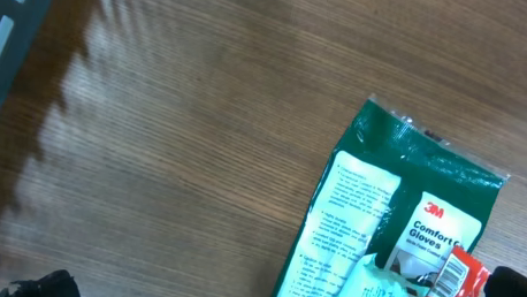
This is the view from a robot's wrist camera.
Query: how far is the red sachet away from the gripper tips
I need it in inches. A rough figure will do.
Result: 7 inches
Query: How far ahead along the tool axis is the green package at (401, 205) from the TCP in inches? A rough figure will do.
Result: 6 inches
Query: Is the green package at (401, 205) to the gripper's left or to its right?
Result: right
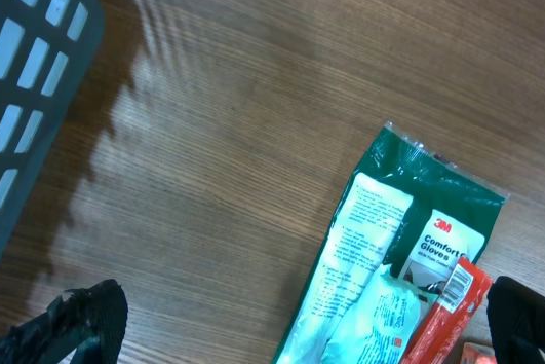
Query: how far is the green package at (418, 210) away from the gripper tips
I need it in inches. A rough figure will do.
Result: 8 inches
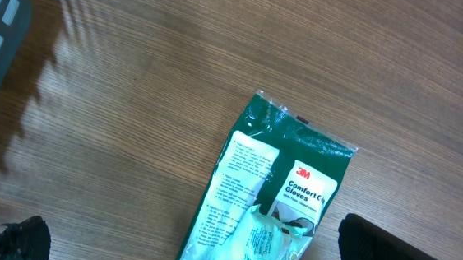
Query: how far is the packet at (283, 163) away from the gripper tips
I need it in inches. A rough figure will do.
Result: 8 inches
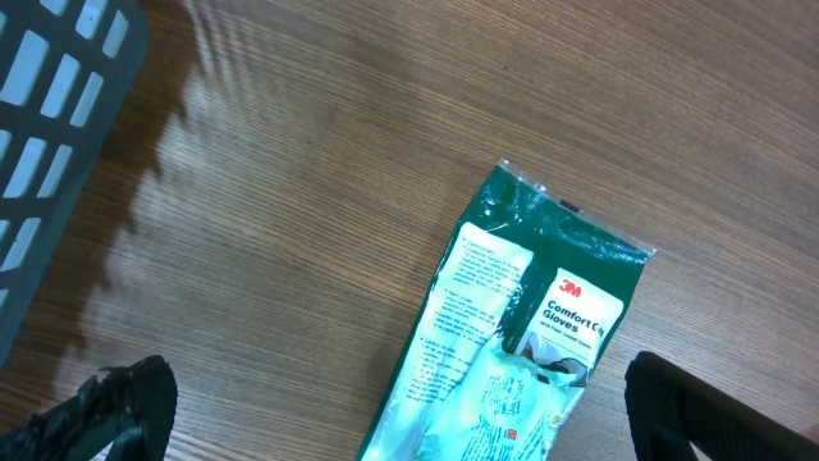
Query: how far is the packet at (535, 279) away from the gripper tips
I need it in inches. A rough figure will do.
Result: 8 inches
